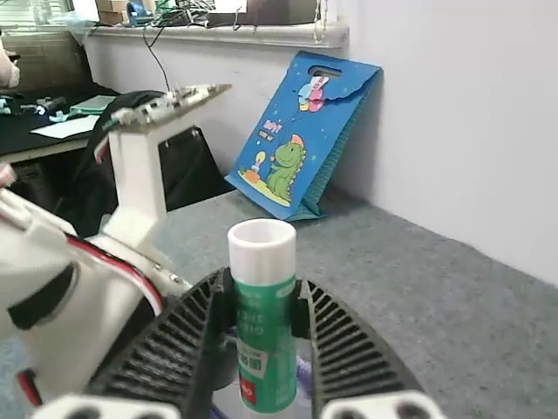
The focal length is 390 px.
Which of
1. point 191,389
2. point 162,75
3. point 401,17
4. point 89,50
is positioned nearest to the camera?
point 191,389

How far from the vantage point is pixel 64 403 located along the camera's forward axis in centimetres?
7.0

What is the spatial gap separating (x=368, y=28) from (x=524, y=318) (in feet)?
1.387

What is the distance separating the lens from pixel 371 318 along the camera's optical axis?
407 millimetres

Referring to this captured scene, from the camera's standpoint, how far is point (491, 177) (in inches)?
18.93

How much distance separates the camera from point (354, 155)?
2.175 feet

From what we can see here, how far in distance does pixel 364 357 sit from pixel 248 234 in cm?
5.2

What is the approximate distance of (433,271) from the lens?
0.466m

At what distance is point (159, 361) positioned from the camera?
0.086m

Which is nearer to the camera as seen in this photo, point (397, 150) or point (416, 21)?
point (416, 21)

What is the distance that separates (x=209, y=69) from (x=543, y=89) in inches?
29.01

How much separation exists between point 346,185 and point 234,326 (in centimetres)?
59.5

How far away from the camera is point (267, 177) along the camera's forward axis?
2.058 feet

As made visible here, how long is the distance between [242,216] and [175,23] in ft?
2.486

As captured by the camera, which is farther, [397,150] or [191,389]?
[397,150]

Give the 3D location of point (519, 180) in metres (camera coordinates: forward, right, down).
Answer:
(0.455, 0.267, -0.034)

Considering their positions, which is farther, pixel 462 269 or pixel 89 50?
pixel 89 50

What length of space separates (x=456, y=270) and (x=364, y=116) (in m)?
0.275

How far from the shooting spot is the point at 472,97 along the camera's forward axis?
1.546 ft

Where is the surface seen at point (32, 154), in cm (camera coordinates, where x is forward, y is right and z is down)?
(96.2, -62.1, -13.7)

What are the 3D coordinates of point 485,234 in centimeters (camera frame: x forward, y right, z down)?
(51.0, 25.5, 3.1)

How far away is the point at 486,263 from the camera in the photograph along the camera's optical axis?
0.475 metres

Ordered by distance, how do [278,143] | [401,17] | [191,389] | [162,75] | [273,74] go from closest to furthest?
1. [191,389]
2. [401,17]
3. [278,143]
4. [273,74]
5. [162,75]
